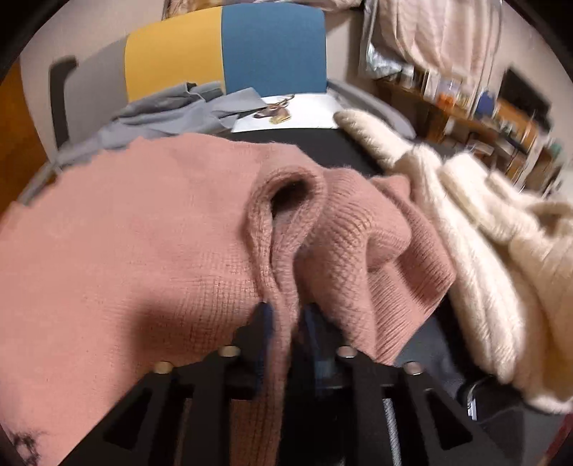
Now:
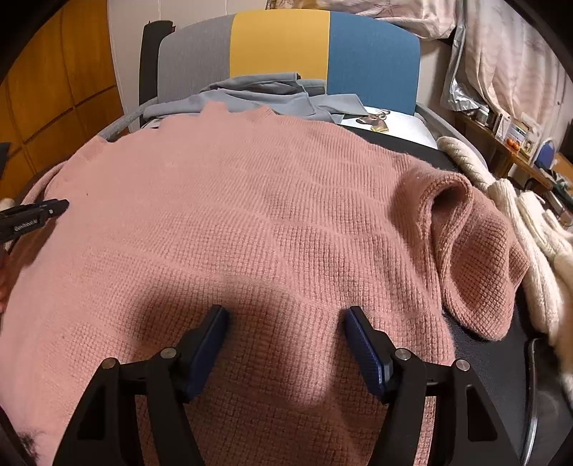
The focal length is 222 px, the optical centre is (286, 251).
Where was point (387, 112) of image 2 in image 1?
[290, 97]
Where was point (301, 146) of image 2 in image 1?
[134, 194]
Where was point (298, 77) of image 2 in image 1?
[191, 86]
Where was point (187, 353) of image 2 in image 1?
on the gripper
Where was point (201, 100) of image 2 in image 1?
[100, 138]
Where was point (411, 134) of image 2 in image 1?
[318, 114]
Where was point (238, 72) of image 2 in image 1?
[135, 96]
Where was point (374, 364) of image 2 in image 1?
on the gripper
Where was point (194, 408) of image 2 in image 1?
on the gripper
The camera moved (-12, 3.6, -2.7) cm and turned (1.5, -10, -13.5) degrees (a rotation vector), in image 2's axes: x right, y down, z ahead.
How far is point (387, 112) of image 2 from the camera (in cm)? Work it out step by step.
Same point in image 1: (290, 97)
Lens distortion: too large to triangulate
Depth ≈ 57.8 cm
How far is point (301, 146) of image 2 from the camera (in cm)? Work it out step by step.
Same point in image 1: (134, 194)
Lens distortion: too large to triangulate
Depth ≈ 23.0 cm
